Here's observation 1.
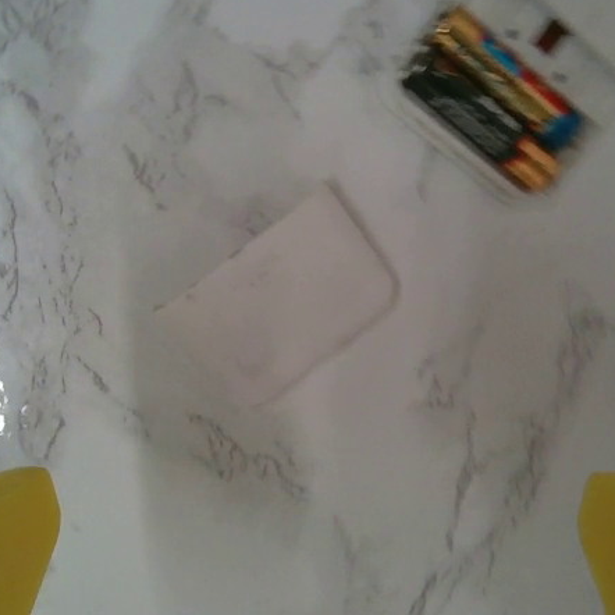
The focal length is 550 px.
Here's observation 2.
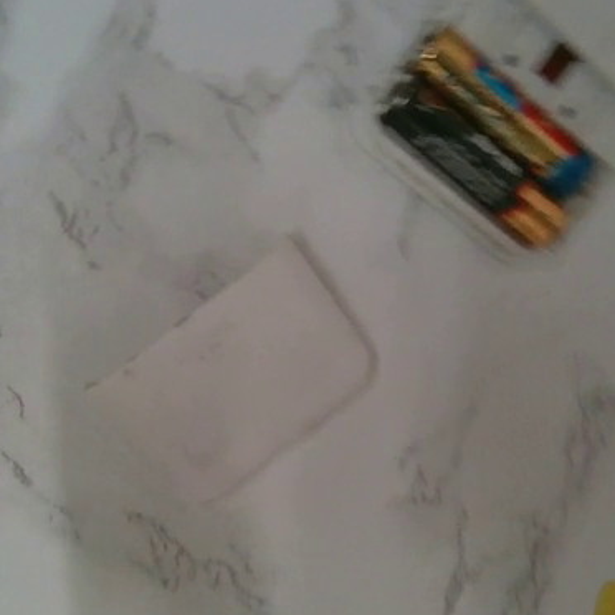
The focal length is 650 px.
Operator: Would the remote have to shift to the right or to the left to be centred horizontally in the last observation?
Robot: left
